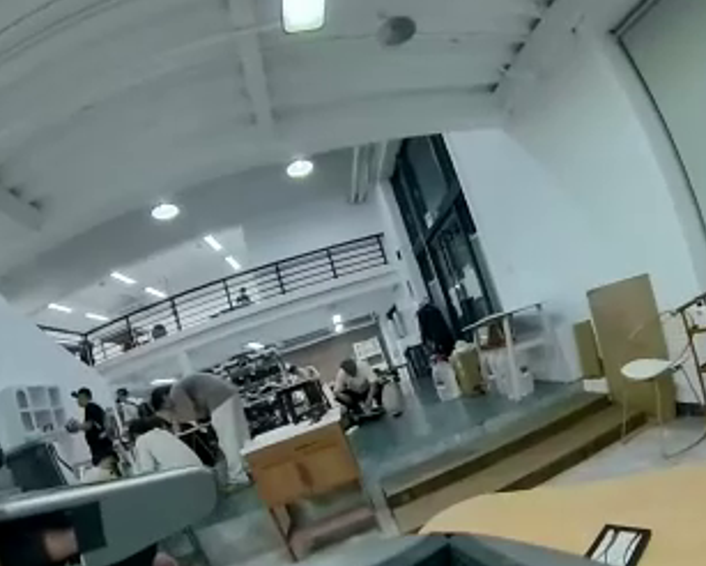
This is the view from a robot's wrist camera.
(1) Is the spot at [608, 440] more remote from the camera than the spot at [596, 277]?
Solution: No
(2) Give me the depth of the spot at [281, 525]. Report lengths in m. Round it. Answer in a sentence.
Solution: That's 1.9 metres.
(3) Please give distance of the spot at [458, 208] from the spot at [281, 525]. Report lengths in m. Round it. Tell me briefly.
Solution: Close to 4.7 metres.
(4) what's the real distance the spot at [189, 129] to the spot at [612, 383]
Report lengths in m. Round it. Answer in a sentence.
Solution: They're about 3.7 metres apart.
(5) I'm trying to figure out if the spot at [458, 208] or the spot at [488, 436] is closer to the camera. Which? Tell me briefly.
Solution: Should be the spot at [488, 436].
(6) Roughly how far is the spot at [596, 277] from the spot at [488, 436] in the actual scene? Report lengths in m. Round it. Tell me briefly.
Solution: About 1.5 metres, straight-line.
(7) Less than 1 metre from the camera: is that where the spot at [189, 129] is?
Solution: No
